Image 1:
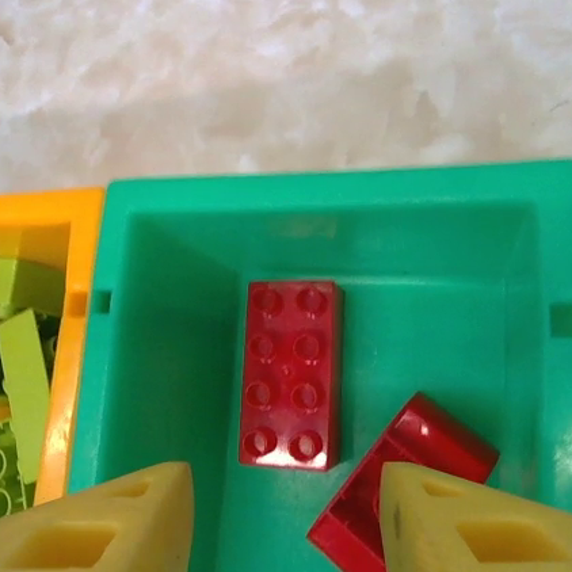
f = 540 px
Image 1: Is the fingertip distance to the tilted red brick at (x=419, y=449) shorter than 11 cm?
yep
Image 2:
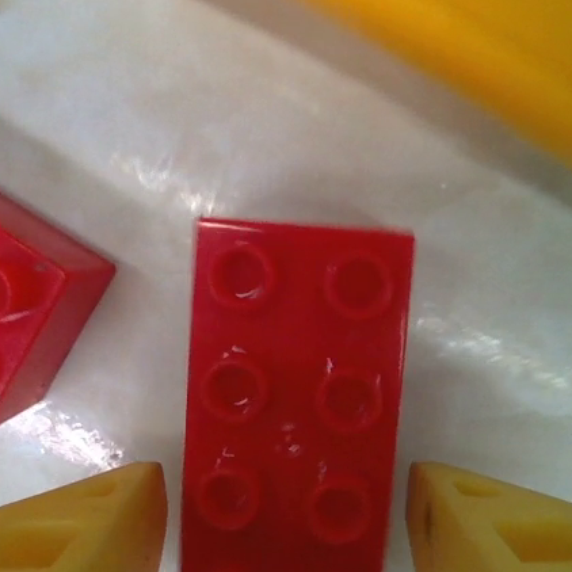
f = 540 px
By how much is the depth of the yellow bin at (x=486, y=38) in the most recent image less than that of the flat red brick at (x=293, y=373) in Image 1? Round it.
12 cm
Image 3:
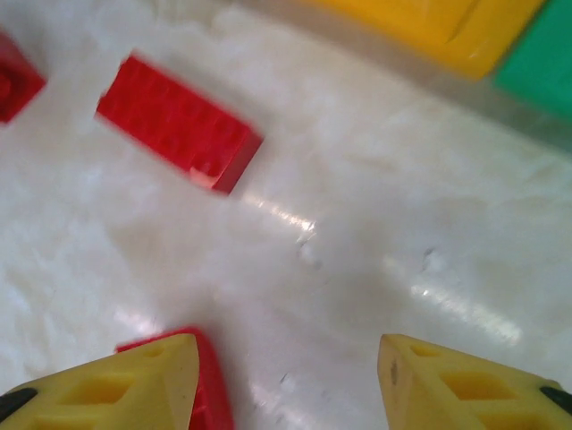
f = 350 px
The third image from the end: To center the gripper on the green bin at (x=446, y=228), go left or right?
right
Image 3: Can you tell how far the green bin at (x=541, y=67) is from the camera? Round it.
approximately 10 cm
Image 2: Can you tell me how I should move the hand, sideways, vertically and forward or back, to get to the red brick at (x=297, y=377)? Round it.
right: 0 cm, up: 3 cm, back: 0 cm
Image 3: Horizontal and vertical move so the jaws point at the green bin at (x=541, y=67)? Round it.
right: 7 cm, up: 7 cm
